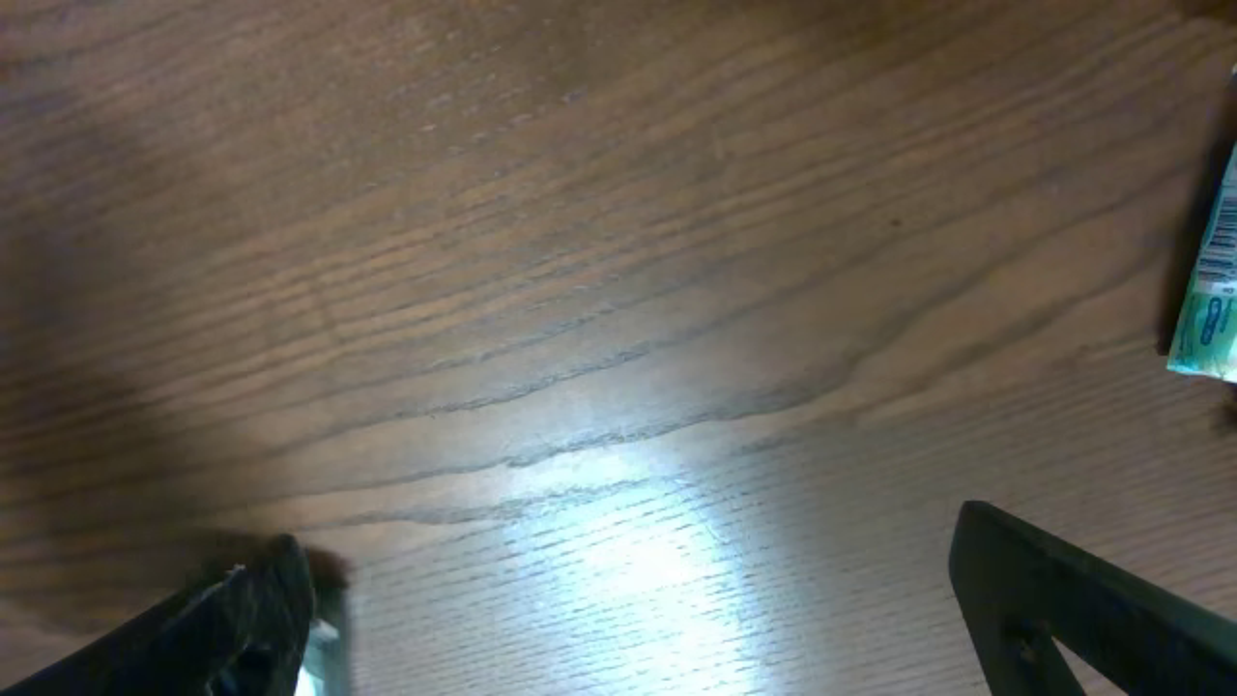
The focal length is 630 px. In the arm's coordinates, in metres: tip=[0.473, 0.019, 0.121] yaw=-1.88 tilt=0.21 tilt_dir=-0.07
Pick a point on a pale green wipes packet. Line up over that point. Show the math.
Pale green wipes packet: pixel (1201, 356)
Going straight down, the gripper lands at: (633, 365)
Offset right in the picture ≈ 0.182 m
Offset up in the picture ≈ 0.010 m
Picture right, in the arm's axes = (cos(yaw), sin(yaw)) = (cos(-1.88), sin(-1.88)) = (-0.304, -0.953)
Picture up, in the arm's axes = (-sin(yaw), cos(yaw)) = (0.953, -0.304)
Move = offset right × picture right + offset up × picture up = 0.182 × (-0.304, -0.953) + 0.010 × (0.953, -0.304) = (-0.046, -0.176) m
Goal = tip + move = (0.473, 0.019) + (-0.046, -0.176) = (0.427, -0.157) m
Length of the move = √((-0.046)² + (-0.176)²) = 0.182 m
Lined up already (within 0.02 m)? 0.182 ≥ 0.02, so no
